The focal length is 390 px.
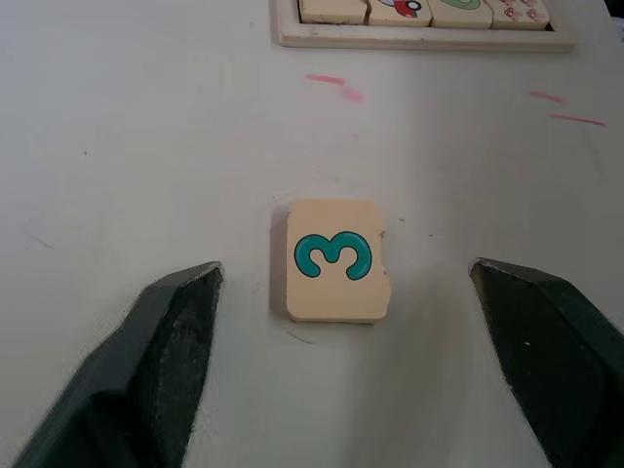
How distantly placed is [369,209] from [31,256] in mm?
93

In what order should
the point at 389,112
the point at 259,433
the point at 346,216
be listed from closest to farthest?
the point at 259,433 → the point at 346,216 → the point at 389,112

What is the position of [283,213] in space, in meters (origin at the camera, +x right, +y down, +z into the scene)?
(-0.009, -0.006, 0.115)

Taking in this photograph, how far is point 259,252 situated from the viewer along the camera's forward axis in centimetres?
10.9

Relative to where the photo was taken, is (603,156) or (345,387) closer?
(345,387)

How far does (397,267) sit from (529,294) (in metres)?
0.039

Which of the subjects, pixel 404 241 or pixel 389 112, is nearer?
pixel 404 241

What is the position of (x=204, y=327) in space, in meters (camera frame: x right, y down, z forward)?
(-0.025, 0.022, 0.089)

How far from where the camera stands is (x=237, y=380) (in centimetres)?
9.2

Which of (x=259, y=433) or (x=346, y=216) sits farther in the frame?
(x=346, y=216)

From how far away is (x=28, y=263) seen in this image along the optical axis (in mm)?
100

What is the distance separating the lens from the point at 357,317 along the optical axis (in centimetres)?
9.8

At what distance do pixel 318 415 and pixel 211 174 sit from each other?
0.075 m

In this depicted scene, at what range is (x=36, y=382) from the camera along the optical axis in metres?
0.086

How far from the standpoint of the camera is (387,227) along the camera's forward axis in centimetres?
11.6

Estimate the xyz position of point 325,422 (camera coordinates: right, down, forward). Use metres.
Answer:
(0.003, 0.045, 0.090)

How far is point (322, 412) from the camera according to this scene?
3.57 inches

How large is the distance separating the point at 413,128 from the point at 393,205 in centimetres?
3.5

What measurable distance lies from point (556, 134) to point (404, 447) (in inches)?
4.90

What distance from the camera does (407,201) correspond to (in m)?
0.122

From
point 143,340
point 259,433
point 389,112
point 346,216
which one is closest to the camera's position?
point 143,340

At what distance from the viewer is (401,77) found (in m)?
0.149
